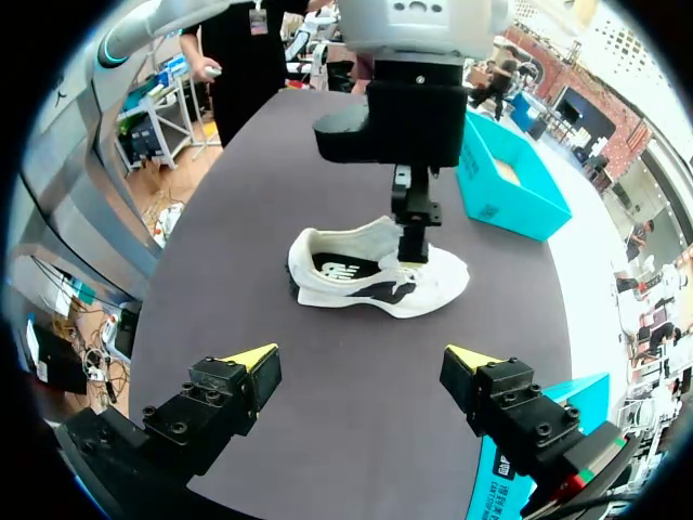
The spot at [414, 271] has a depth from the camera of 309 mm.
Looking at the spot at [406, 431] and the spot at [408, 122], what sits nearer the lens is the spot at [408, 122].
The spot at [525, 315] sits 402 mm from the camera.
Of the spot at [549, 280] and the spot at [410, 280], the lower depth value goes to the spot at [410, 280].
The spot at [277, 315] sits 325 mm from the camera.
